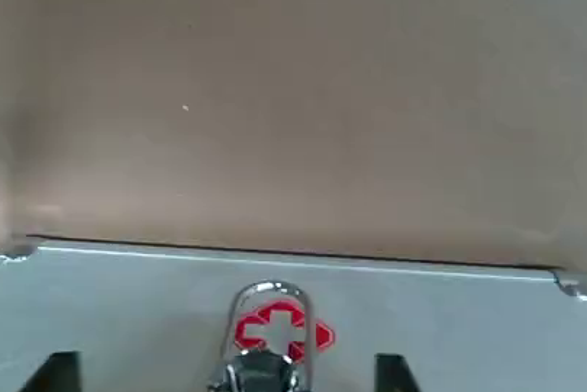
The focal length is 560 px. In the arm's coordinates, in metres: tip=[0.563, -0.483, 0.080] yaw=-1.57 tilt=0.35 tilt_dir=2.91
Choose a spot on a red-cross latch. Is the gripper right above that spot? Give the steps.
Red-cross latch: at (265, 372)
Going straight down, the gripper lands at: (230, 369)
Error right in the picture ≈ 0.011 m
Error up in the picture ≈ 0.012 m
Picture right, in the arm's axes = (cos(yaw), sin(yaw)) = (cos(-1.57), sin(-1.57)) = (0.001, -1.000)
Picture up, in the arm's axes = (-sin(yaw), cos(yaw)) = (1.000, 0.001)
Move = error right × picture right + error up × picture up = 0.011 × (0.001, -1.000) + 0.012 × (1.000, 0.001) = (0.012, -0.011) m
Target = tip + move = (0.563, -0.483) + (0.012, -0.011) = (0.575, -0.494) m
Length of the move = √(0.012² + (-0.011)²) = 0.016 m
Lined up (within 0.02 m)? 0.016 < 0.02, so yes
